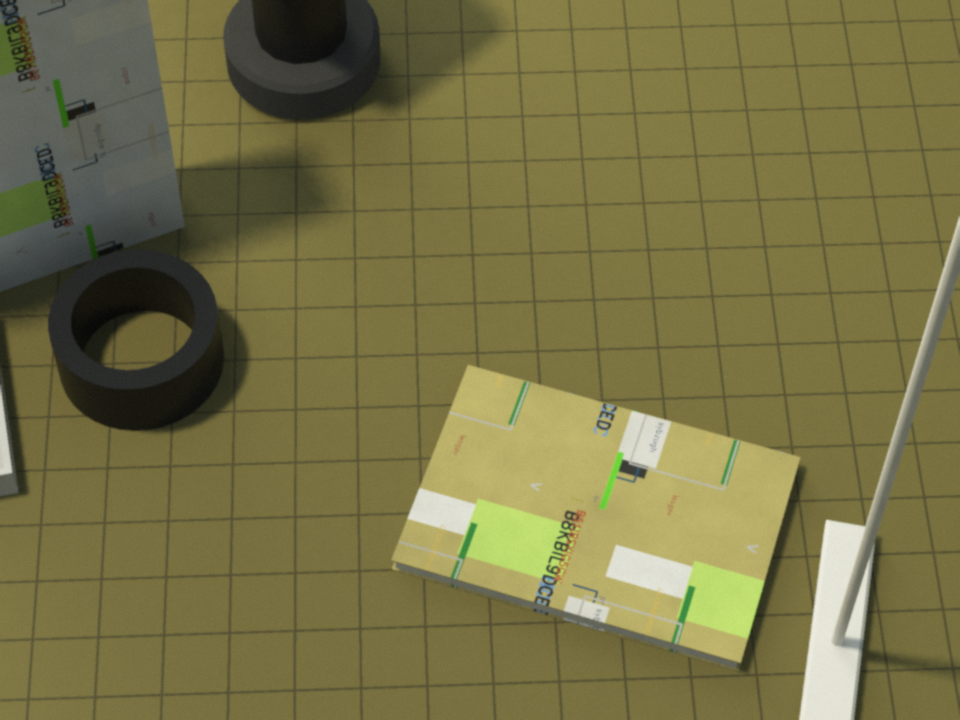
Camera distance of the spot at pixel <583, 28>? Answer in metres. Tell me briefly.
1.61m, roughly.
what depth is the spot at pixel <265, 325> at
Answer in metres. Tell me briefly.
Maybe 1.48m.
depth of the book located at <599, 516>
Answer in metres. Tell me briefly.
1.39m or so.
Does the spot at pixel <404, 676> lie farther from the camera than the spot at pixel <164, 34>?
Nope
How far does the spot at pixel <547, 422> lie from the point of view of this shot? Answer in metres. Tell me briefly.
Around 1.42m.
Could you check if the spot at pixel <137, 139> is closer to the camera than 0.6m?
Nope
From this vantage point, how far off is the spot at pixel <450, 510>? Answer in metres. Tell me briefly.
Roughly 1.39m.
